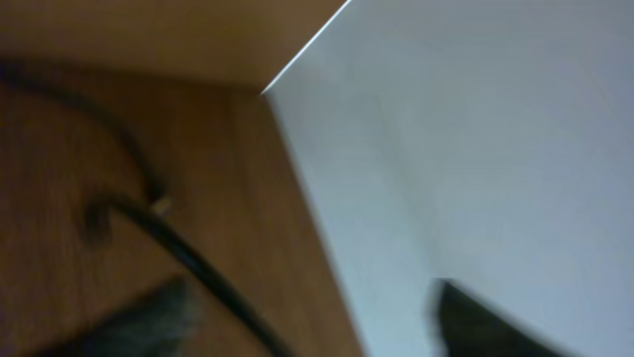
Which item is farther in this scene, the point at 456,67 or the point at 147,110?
the point at 147,110

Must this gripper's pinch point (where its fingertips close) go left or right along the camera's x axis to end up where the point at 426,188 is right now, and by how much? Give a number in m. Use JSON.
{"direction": "right", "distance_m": 0.101}

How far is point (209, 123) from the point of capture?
0.38m

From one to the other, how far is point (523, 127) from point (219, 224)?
0.29 metres

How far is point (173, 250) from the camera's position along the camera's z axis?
0.29 metres

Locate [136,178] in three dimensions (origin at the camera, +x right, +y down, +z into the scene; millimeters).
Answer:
(-167, -1, 295)

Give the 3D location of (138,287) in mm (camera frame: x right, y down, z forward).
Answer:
(-145, 87, 258)

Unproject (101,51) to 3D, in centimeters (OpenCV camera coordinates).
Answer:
(-20.2, -12.0, 29.7)

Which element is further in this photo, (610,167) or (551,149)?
(551,149)

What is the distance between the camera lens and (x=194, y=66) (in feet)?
1.19

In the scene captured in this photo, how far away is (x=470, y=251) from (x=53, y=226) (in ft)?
1.09

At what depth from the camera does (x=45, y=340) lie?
20.9cm

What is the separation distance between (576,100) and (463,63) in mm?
86

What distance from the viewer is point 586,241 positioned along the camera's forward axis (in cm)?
22.5

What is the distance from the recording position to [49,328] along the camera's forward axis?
21.3 centimetres

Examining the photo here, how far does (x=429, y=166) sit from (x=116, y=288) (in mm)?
280

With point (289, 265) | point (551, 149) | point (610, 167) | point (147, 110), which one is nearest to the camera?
point (610, 167)

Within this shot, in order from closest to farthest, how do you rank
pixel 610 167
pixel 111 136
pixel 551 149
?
pixel 610 167
pixel 551 149
pixel 111 136

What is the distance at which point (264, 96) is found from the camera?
1.510 ft

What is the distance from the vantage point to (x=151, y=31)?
29.7cm

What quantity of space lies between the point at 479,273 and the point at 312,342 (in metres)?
0.19

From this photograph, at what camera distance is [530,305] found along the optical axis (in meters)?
0.25

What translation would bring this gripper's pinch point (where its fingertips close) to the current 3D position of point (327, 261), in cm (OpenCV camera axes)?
(1.3, 7.2, 32.0)

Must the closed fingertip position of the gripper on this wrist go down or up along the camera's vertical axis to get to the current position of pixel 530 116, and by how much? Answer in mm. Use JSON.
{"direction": "up", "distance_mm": 81}

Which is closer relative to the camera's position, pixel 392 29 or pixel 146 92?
pixel 392 29

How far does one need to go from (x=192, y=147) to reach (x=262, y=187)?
9.3 centimetres

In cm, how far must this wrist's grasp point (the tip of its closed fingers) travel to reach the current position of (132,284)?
22.5
